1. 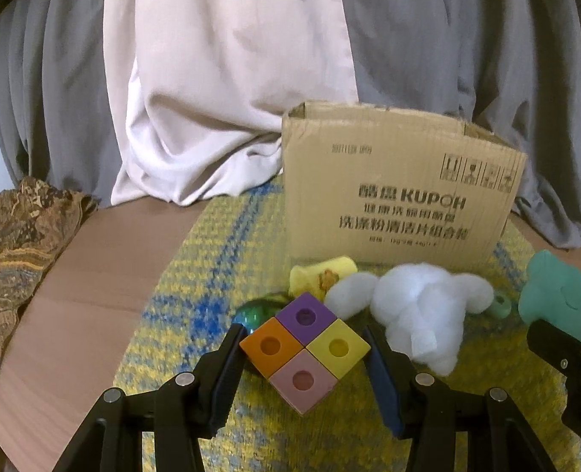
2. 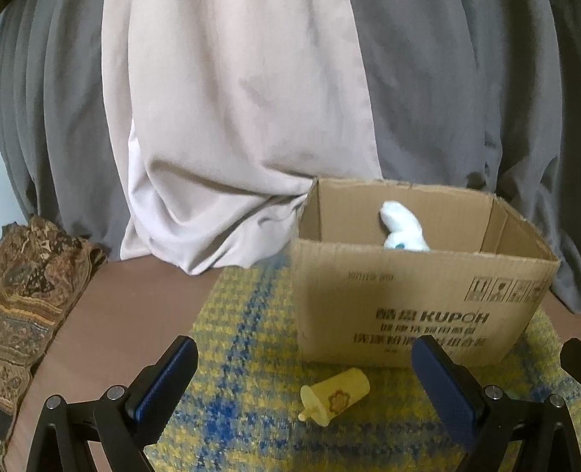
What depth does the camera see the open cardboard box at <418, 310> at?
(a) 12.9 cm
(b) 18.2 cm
b
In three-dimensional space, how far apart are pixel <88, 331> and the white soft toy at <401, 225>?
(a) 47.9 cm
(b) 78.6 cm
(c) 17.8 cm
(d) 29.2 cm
a
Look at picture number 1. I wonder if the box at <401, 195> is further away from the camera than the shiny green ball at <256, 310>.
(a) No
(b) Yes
b
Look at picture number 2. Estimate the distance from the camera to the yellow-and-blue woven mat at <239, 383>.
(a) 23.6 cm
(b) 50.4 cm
a
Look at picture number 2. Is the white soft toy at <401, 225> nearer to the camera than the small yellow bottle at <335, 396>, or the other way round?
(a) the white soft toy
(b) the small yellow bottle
b
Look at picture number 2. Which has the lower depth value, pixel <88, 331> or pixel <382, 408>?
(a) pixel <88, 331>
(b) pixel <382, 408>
b
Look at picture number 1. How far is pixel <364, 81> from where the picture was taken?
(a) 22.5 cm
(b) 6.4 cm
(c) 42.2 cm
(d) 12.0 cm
c
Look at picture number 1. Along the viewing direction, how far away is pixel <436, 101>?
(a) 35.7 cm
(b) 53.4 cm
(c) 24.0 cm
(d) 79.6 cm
a
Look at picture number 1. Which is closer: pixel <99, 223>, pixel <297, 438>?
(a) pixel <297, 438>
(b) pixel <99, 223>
a
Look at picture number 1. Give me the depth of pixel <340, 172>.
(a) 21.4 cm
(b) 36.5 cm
a
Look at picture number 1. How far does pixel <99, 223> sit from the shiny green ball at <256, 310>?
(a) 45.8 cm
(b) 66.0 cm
a
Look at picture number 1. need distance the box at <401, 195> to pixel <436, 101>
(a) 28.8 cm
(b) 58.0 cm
a
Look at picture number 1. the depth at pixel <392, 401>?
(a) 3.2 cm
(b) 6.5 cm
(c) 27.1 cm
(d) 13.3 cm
b
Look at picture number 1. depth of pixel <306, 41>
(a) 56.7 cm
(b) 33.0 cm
b
